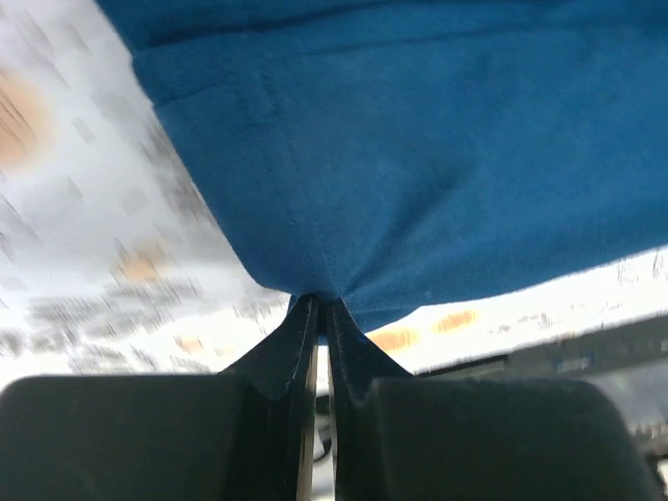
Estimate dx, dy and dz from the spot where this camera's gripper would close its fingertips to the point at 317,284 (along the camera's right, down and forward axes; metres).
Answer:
(-0.002, -0.007, 0.000)

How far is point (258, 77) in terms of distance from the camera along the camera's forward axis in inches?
4.13

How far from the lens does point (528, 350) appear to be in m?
0.29

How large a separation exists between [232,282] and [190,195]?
0.05m

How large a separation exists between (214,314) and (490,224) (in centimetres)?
12.2

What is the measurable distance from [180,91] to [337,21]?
0.04m

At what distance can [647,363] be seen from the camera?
37.8 centimetres

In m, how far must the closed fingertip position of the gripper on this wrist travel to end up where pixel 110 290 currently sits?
0.08

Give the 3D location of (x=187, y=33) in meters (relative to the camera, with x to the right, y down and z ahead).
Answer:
(-0.032, -0.050, 0.092)

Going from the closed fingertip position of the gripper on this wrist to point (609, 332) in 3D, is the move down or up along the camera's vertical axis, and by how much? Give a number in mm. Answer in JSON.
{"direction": "down", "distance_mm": 38}

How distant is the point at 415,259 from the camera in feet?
0.55

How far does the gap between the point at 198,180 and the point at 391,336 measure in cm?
15.0

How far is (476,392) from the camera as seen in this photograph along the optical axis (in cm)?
3.3

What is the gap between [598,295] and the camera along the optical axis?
9.40 inches

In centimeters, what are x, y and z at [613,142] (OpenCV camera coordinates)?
(10.1, -3.9, 14.2)

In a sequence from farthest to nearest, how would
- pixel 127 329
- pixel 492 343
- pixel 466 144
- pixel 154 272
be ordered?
pixel 492 343 > pixel 127 329 > pixel 154 272 > pixel 466 144

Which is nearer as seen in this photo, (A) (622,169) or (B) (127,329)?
(A) (622,169)

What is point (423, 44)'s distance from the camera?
0.11 m

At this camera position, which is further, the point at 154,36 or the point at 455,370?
the point at 455,370

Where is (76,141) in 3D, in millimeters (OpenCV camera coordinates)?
(-65, -29, 106)

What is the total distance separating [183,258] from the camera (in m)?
0.15

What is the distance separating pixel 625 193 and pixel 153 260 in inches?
7.36

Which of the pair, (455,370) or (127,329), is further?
(455,370)

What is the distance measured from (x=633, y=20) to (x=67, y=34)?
0.466 ft

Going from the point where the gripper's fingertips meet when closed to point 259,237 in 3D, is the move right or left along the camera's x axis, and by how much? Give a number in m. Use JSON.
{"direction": "left", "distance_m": 0.021}

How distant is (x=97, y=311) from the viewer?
16.4 centimetres

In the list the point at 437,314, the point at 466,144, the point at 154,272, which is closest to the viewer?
the point at 466,144
